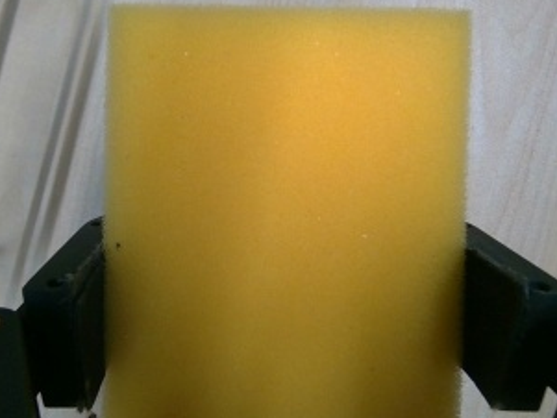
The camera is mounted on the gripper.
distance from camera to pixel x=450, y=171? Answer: 3.1 in
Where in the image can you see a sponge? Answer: x=287, y=219
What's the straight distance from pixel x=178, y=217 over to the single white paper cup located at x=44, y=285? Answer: I can't see the single white paper cup here.
